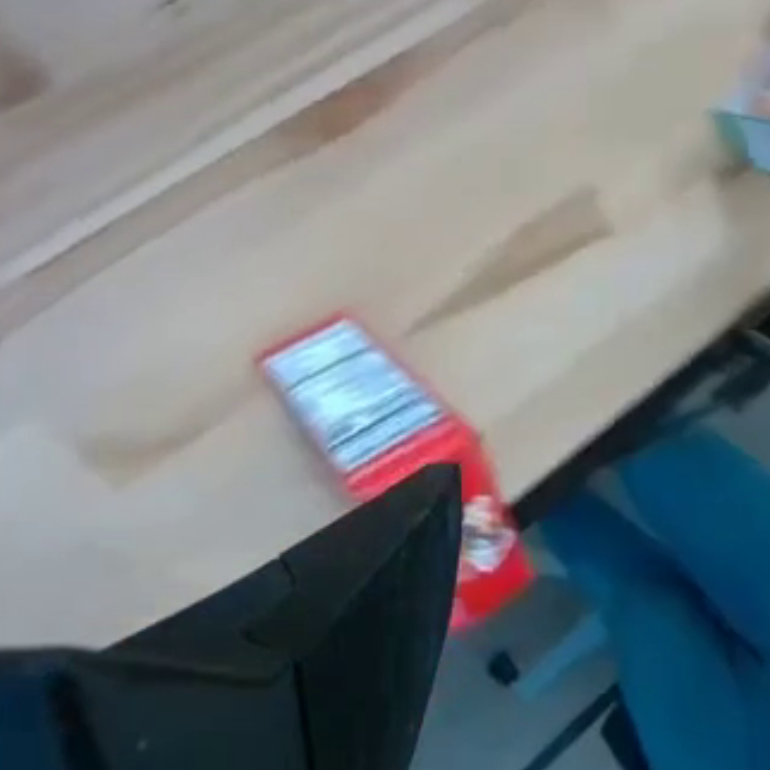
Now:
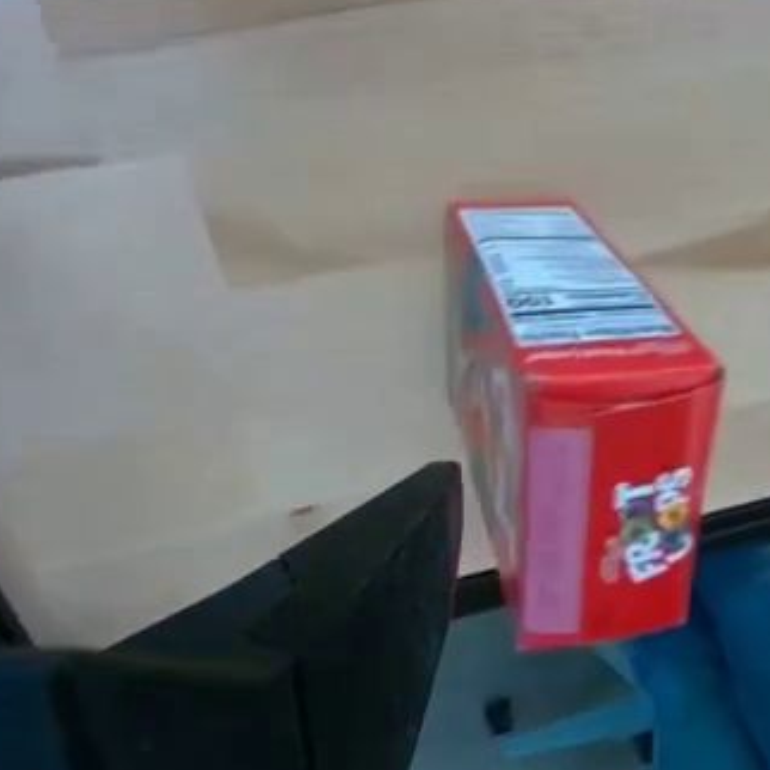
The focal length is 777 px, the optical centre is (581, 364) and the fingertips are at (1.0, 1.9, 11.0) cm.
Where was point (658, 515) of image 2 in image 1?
[479, 528]
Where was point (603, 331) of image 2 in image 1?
[396, 433]
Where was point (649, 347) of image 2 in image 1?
[426, 435]
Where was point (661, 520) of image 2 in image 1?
[483, 530]
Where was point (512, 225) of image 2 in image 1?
[308, 362]
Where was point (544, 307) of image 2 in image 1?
[352, 432]
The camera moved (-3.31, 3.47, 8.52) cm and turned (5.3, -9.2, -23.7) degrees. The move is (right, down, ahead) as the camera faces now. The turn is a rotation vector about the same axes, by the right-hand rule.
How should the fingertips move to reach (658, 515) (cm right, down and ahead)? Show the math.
Same point in image 1: (479, 528)
Lens distortion: small
Corrected for the turn = (479, 528) rotated by (-5.3, 9.2, 23.7) degrees = (528, 570)
Shift in x = 528 − 658 = -130 px
Pixels from centre = 528 − 581 = -53 px
Depth = (focal length × move right − pixels from centre × move ahead) ÷ shift = (777 × (-3.31) − (-53) × 8.52) ÷ (-130) = (-2571.87 − (-451.56)) ÷ (-130) = -2120.31 ÷ (-130) = 16.3 cm
Right of the camera = (x − centre x) × depth ÷ focal length = (658 − 581) × 16.3 ÷ 777 = 1.6 cm
Down from the camera = (y − centre y) × depth ÷ focal length = (515 − 364) × 16.3 ÷ 777 = 3.2 cm
Offset = (right, down, depth) − fingertips = (1.6, 3.2, 16.3) − (1.0, 1.9, 11.0) = (0.6, 1.3, 5.3) cm
Between the fingers? no
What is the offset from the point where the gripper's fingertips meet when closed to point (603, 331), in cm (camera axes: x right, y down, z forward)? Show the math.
Same point in image 1: (396, 433)
Lens distortion: small
Corrected for the turn = (396, 433) rotated by (-5.3, 9.2, 23.7) degrees = (493, 448)
Shift in y = 448 − 331 = 117 px
Pixels from centre = 448 − 364 = 84 px
Depth = (focal length × move down − pixels from centre × move ahead) ÷ shift = (777 × 3.47 − 84 × 8.52) ÷ 117 = (2696.19 − 715.68) ÷ 117 = 1980.51 ÷ 117 = 16.9 cm
Right of the camera = (x − centre x) × depth ÷ focal length = (603 − 581) × 16.9 ÷ 777 = 0.5 cm
Down from the camera = (y − centre y) × depth ÷ focal length = (331 − 364) × 16.9 ÷ 777 = -0.7 cm
Offset = (right, down, depth) − fingertips = (0.5, -0.7, 16.9) − (1.0, 1.9, 11.0) = (-0.5, -2.6, 5.9) cm
Between the fingers? no
